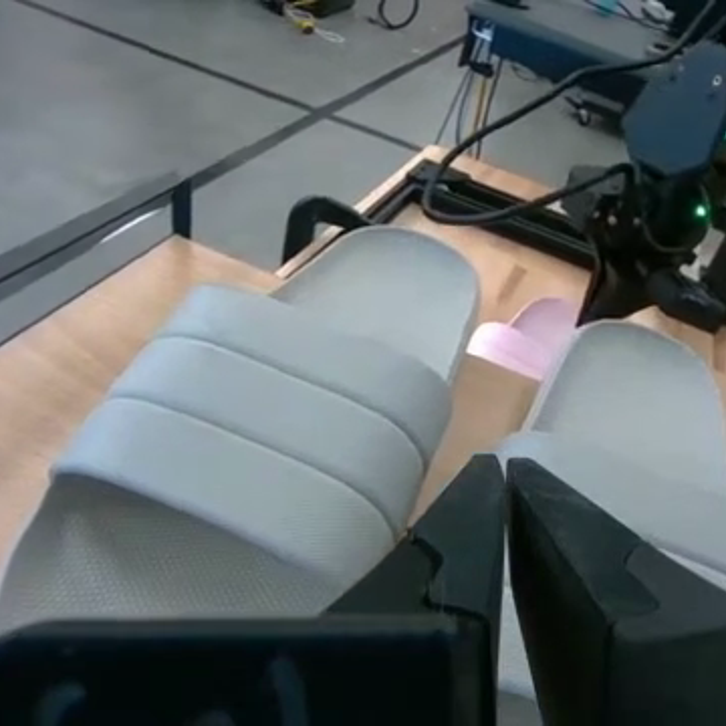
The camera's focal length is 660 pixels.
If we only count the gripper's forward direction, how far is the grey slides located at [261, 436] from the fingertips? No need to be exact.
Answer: Approx. 0.07 m.
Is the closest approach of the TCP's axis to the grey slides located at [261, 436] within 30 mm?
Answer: Nope
